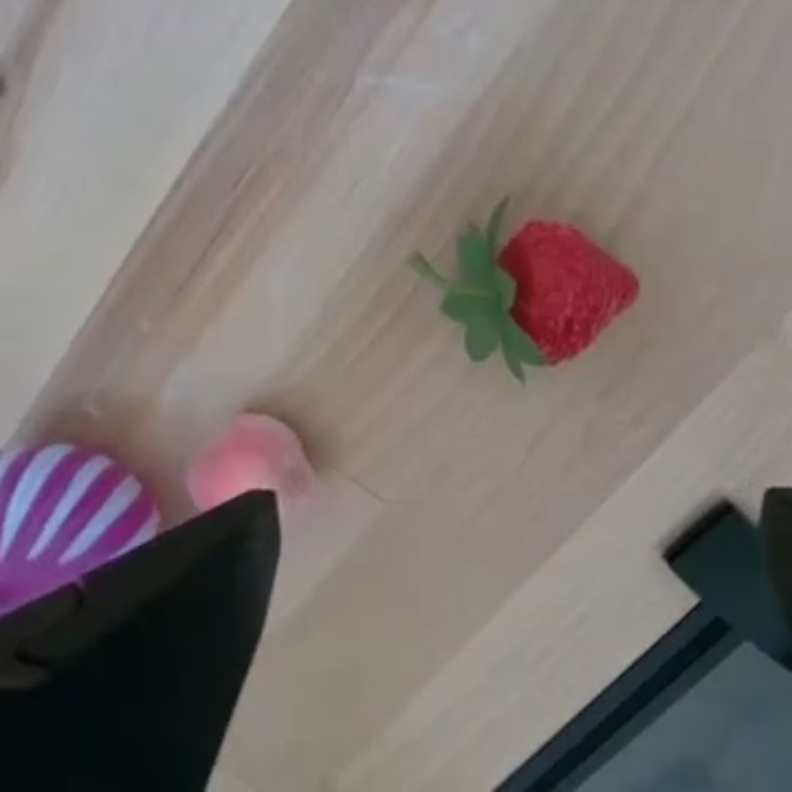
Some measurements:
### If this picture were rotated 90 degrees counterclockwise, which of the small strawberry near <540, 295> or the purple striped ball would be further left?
the small strawberry

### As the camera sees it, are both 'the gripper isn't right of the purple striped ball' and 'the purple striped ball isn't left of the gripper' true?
no

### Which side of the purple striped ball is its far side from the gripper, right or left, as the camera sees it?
left

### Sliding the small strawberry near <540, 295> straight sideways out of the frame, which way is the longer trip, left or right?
left

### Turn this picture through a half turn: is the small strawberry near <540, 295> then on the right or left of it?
left

